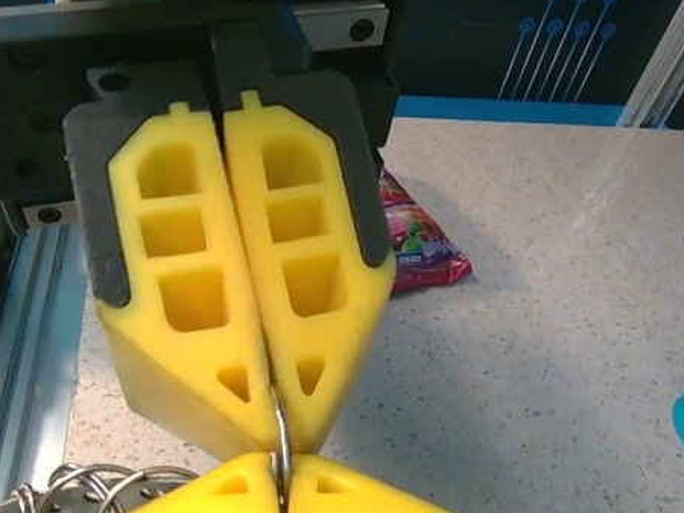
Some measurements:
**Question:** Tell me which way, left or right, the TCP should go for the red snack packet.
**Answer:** right

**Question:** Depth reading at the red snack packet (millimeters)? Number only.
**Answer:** 462

